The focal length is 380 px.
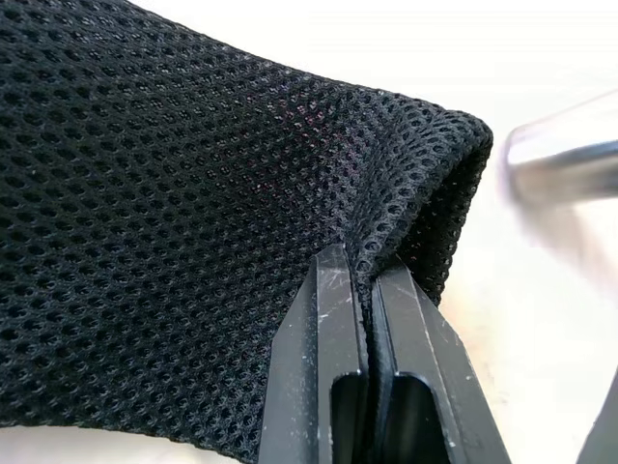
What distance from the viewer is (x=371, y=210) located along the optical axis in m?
0.079

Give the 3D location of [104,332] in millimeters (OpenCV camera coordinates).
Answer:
(-43, 21, 79)

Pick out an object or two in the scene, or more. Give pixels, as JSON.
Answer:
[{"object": "mesh fabric", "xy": [193, 193]}]

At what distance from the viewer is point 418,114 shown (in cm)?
9.1

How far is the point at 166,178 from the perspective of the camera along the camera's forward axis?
0.289ft

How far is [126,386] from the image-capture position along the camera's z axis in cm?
7.8

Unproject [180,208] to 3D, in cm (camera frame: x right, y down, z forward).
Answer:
(-3.0, -0.6, 8.9)

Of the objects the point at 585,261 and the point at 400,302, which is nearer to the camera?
the point at 400,302

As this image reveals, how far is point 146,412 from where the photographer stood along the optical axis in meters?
0.079

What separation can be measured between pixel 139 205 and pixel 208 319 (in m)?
0.030

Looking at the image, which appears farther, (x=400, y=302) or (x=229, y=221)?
(x=229, y=221)

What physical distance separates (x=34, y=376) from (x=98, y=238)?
2.9 cm

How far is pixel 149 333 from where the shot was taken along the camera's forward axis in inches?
3.28

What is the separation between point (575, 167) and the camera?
0.176 m

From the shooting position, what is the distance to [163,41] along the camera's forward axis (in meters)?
0.088

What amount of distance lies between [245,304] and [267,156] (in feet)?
0.126

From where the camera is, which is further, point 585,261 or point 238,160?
point 585,261
